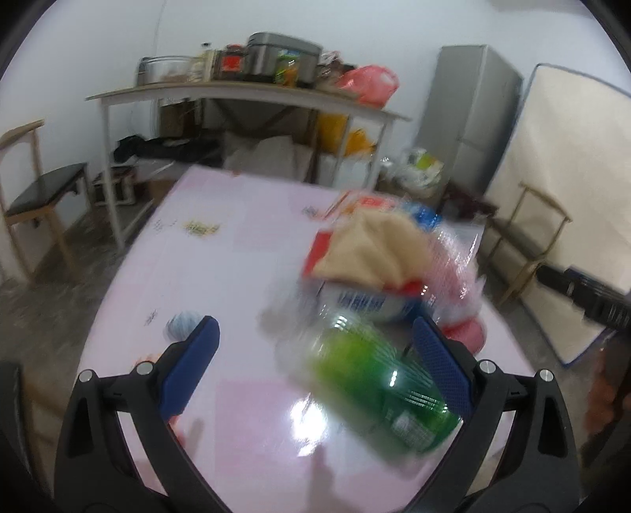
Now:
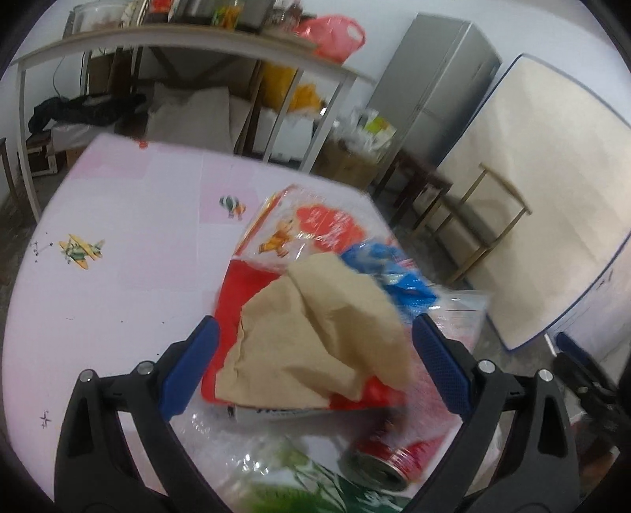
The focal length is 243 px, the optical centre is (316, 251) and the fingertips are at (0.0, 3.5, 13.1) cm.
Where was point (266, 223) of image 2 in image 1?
[339, 208]
